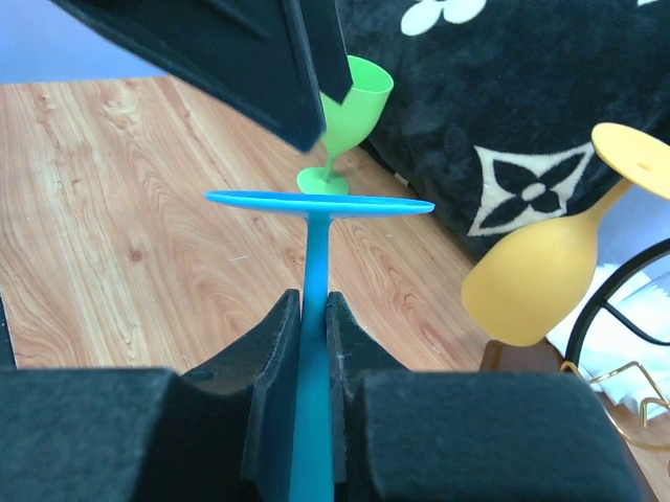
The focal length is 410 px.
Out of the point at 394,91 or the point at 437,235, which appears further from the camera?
the point at 437,235

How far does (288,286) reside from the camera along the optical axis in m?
0.44

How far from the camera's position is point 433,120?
48.0 centimetres

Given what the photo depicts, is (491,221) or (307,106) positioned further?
(491,221)

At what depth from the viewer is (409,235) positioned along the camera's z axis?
54.8cm

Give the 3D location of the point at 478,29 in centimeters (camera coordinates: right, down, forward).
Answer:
(16.4, -24.4, 44.9)

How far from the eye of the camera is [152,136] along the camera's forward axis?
1.793 feet

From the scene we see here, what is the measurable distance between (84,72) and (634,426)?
87.1 cm

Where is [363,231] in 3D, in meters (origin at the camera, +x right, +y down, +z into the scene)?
(0.041, -0.022, 0.529)

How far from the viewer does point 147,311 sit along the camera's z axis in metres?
0.38

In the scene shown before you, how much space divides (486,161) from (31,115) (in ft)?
1.85

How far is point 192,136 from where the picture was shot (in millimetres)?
568

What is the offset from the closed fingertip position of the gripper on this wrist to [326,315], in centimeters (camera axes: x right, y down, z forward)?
(0.5, 0.1, -2.5)

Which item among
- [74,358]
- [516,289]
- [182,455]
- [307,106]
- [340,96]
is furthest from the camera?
[74,358]

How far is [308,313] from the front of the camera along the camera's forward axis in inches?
5.01

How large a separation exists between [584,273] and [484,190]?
191 mm

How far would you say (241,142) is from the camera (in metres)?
0.59

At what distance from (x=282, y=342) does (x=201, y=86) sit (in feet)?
0.27

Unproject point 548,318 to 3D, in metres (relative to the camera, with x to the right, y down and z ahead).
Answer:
(0.167, 0.054, 0.313)

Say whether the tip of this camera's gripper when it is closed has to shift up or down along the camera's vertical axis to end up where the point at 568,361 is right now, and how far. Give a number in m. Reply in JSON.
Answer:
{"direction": "down", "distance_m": 0.092}

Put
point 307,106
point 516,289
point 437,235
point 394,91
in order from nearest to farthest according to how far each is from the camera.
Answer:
point 307,106
point 516,289
point 394,91
point 437,235

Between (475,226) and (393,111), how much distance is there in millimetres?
177

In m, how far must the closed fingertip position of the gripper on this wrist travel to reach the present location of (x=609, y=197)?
0.23

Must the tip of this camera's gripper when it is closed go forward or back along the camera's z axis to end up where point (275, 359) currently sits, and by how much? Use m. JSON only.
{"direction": "back", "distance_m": 0.064}

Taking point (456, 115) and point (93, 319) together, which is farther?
point (456, 115)

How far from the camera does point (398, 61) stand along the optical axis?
49.3cm

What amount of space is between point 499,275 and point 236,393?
311mm
